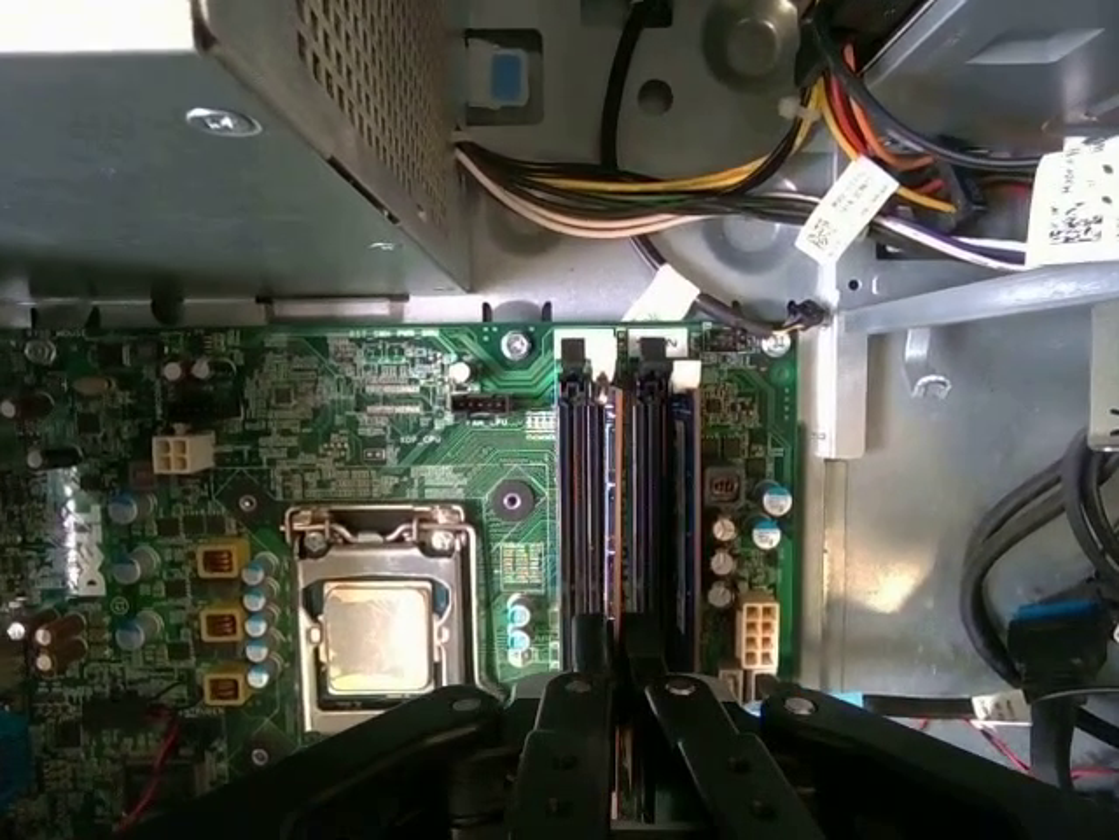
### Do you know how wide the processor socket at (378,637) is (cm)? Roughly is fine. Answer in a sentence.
Measured across, the processor socket at (378,637) comes to 3 cm.

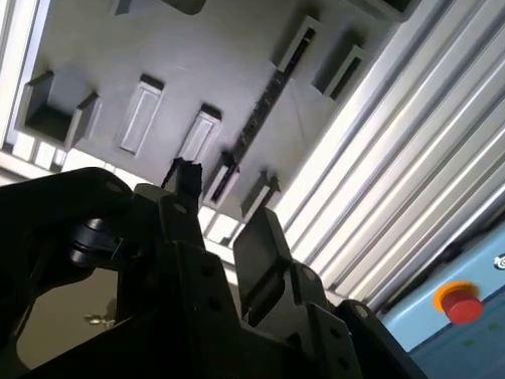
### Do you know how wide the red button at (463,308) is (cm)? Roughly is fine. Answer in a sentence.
Measured across, the red button at (463,308) comes to 3 cm.

